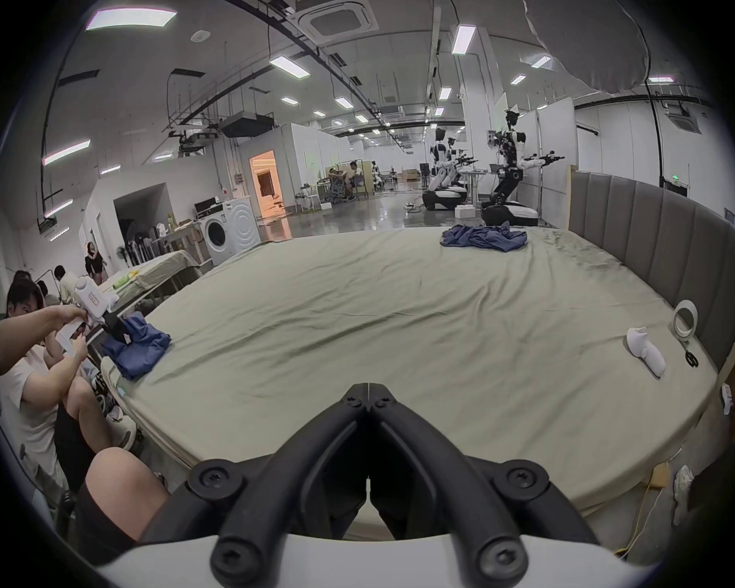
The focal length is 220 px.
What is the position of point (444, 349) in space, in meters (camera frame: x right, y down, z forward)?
(0.129, 0.092, 0.353)

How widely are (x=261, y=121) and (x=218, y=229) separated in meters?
5.41

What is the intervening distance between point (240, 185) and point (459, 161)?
712.0 centimetres

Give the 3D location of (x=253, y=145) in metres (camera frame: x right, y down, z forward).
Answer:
(-3.914, -5.112, 5.961)

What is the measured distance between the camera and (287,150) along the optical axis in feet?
19.91

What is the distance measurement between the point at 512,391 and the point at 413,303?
0.28 meters

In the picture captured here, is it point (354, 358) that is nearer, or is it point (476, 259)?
point (354, 358)

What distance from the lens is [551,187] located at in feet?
7.20

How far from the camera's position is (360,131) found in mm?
6414

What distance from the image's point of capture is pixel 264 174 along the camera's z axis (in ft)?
21.84

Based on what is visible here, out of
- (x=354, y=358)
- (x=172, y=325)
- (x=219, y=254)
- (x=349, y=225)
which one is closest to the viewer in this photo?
(x=354, y=358)

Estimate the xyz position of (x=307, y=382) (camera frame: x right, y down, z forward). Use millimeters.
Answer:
(-95, 139, 327)

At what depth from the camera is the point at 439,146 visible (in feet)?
10.71

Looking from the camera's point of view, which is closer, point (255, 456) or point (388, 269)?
point (255, 456)

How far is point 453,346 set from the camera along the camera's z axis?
355 mm

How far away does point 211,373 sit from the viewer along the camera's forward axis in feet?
1.16

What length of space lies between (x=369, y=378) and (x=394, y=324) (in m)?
0.14

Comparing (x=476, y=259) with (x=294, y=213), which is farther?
(x=294, y=213)

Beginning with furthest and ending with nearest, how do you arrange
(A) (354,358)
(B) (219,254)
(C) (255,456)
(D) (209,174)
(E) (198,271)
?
1. (D) (209,174)
2. (B) (219,254)
3. (E) (198,271)
4. (A) (354,358)
5. (C) (255,456)

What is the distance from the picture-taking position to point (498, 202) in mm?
2243

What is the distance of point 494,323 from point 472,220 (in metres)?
3.19

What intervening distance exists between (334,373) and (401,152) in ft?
26.56

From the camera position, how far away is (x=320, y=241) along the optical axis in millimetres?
1087
